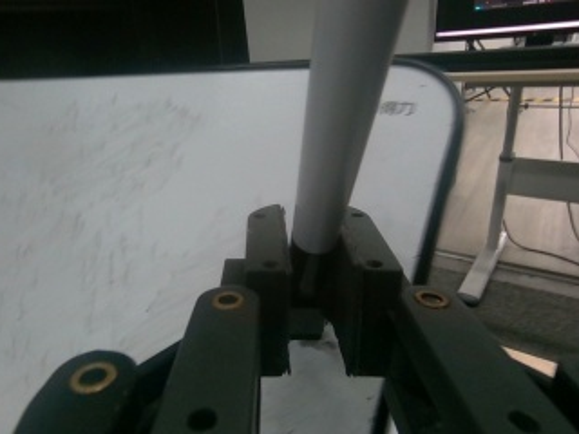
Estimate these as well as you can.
farther from lens, point (509,270) or the marker at (346,116) - Point (509,270)
point (500,264)–point (207,51) distance - 133 centimetres
depth at point (239,105) - 17 centimetres
more distant: point (80,28) or point (207,51) - Point (207,51)
point (500,264) camera depth - 154 centimetres
